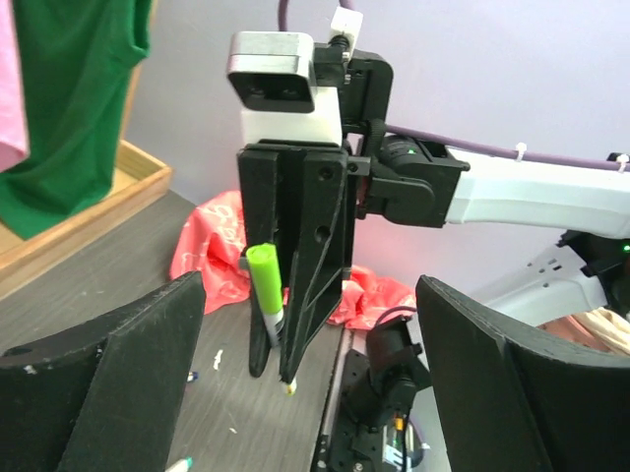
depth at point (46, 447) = 6 cm
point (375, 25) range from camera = 59 cm
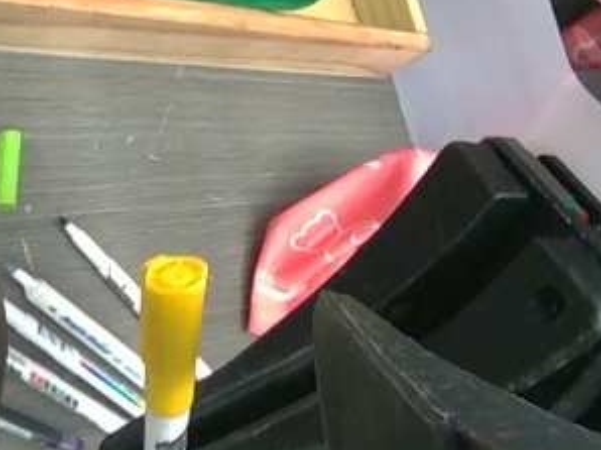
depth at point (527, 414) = 9 cm
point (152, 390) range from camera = 17 cm
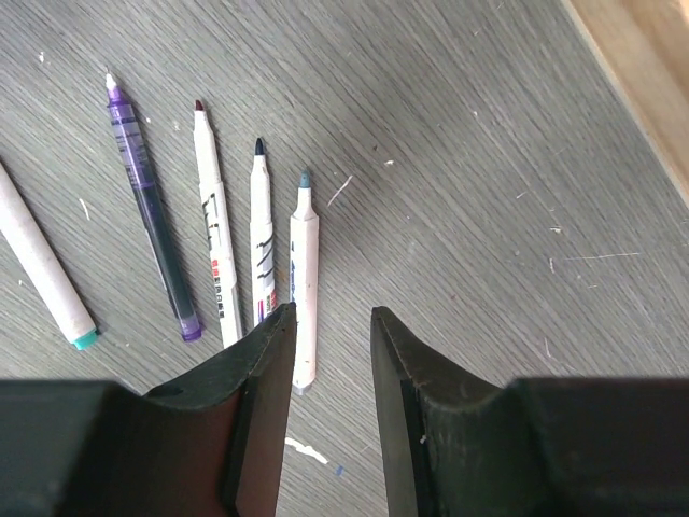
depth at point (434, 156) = 19 cm
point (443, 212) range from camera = 20 cm
